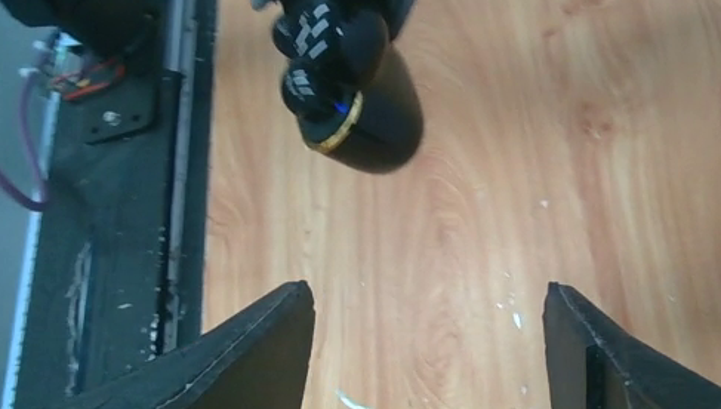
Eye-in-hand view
### camera-to-pixel 564,17 minus camera-to-pixel 145,381?
12.1 in

### camera-to-pixel 0,268 minus camera-to-pixel 354,314?
5.8 in

### camera-to-pixel 215,60 minus camera-to-pixel 678,110?
6.9 in

### Find the depth of pixel 626,5.
15.1 in

### Estimate the true distance between pixel 564,17 and pixel 145,381.
14.9 in

### distance pixel 354,314 and pixel 678,110
9.0 in

### How far is it from pixel 215,60 over to pixel 626,5?
12.3 in

